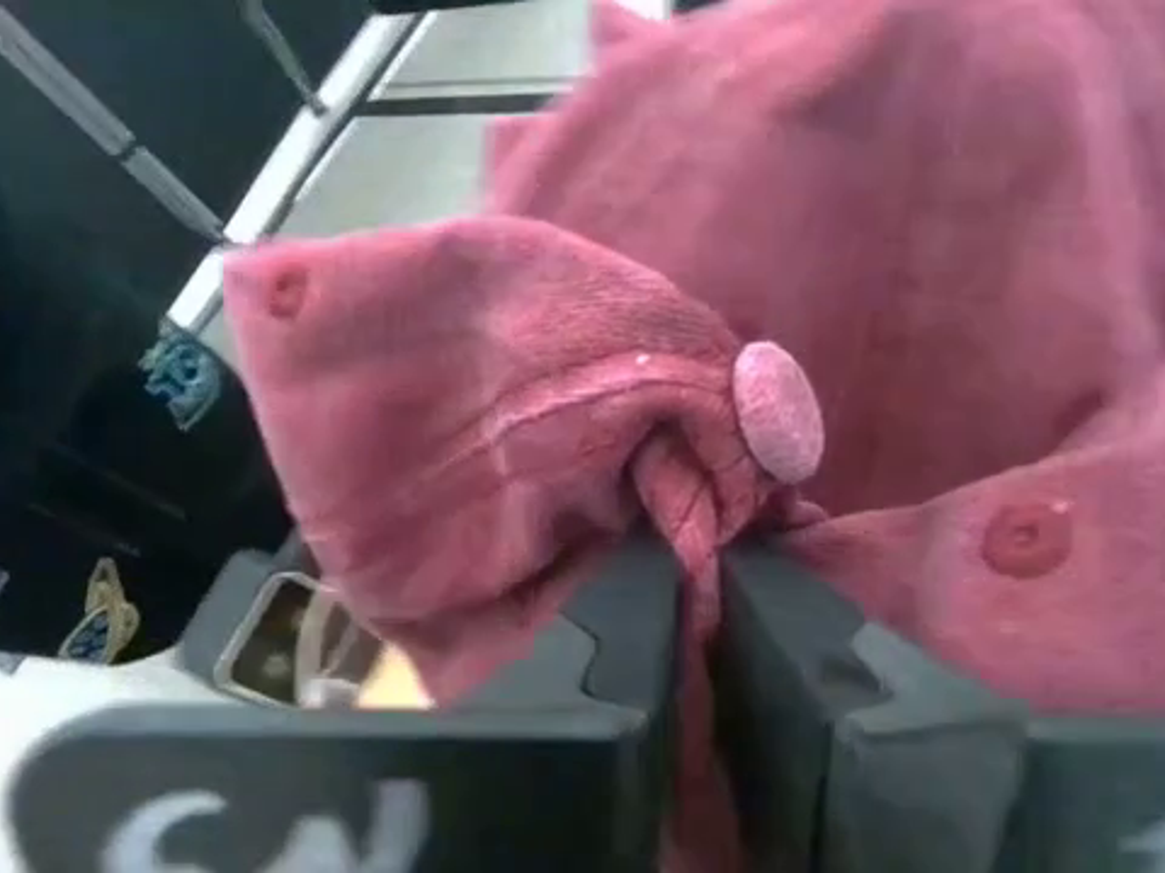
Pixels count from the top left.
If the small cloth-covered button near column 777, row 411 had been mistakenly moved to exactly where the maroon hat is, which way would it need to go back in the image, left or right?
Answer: Right
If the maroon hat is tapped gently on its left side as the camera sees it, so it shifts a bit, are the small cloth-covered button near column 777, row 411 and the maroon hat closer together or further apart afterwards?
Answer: Closer together
